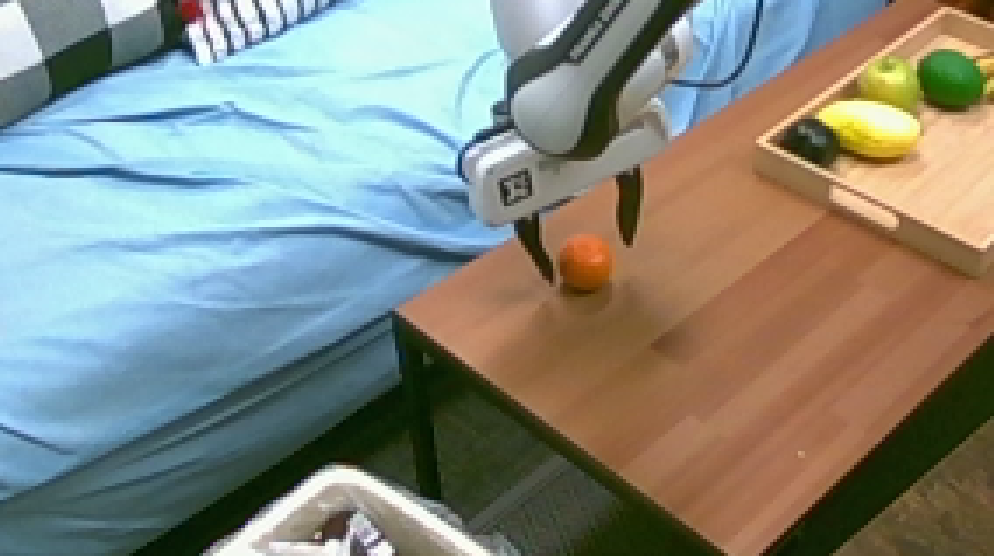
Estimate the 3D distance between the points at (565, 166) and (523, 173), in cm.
4.1
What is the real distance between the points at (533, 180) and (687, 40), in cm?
21.0
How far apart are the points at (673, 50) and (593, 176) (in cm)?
20.3
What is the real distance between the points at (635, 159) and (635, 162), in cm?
0.4
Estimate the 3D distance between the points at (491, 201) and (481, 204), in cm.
1.0
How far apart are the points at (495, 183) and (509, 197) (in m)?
0.023
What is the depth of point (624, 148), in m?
1.297
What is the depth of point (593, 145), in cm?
108.4
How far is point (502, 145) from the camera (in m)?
1.239
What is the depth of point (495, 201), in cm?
124.7
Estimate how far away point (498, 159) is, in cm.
122.8
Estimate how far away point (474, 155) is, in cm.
123.0
